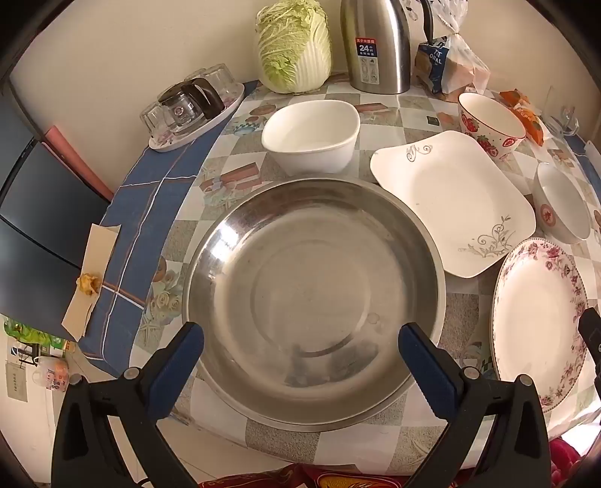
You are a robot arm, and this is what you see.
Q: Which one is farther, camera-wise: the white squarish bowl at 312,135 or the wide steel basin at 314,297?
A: Seen from the camera, of the white squarish bowl at 312,135 and the wide steel basin at 314,297 the further one is the white squarish bowl.
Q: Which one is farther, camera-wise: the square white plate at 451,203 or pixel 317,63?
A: Seen from the camera, of the square white plate at 451,203 and pixel 317,63 the further one is pixel 317,63.
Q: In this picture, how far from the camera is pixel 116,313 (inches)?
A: Measured from the camera, pixel 116,313 is 10 in away.
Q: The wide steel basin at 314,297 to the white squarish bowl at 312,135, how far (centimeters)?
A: Measured in 3D, the distance from the wide steel basin at 314,297 to the white squarish bowl at 312,135 is 22 cm.
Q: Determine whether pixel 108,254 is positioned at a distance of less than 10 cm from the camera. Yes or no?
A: No.
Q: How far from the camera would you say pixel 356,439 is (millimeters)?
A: Measured from the camera, pixel 356,439 is 143 mm away.
